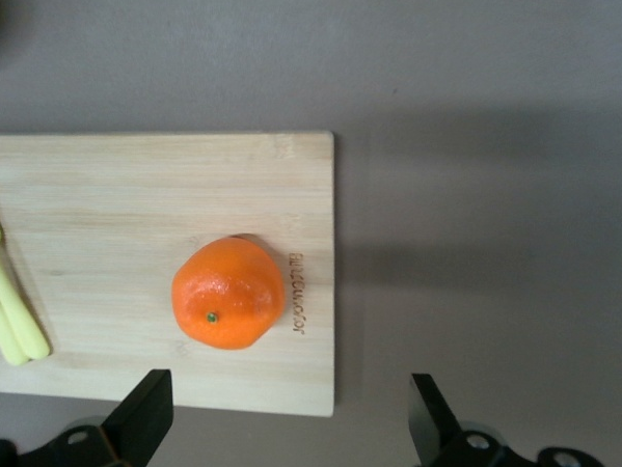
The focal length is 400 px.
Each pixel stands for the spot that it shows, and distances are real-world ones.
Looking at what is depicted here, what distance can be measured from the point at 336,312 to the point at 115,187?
0.191 meters

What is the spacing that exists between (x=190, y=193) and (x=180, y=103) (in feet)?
0.201

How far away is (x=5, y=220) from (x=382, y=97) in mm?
297

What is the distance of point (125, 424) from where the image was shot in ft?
0.373

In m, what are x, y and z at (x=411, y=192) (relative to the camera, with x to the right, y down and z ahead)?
(0.070, -0.028, 0.280)

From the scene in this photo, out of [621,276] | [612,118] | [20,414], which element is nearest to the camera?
[612,118]

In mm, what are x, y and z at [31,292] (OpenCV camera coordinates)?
(-232, 49, 334)

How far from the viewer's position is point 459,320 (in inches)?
12.28

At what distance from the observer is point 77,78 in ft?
0.912

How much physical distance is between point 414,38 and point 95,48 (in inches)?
8.18

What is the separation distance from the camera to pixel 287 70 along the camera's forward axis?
26.1 centimetres

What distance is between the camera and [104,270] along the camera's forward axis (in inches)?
12.52

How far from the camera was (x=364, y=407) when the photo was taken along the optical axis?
1.157 feet

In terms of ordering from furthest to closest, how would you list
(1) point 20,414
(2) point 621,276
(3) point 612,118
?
1. (1) point 20,414
2. (2) point 621,276
3. (3) point 612,118

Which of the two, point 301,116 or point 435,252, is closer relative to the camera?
point 301,116

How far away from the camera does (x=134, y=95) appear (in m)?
0.278

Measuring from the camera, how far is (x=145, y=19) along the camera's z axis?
260 millimetres

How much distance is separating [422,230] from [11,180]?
304mm

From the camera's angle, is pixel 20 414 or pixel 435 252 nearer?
pixel 435 252

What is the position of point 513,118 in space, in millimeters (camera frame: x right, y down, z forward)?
(130, -74, 256)

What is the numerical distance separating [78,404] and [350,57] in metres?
0.397

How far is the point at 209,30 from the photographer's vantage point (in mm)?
258

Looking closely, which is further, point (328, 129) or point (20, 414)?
point (20, 414)
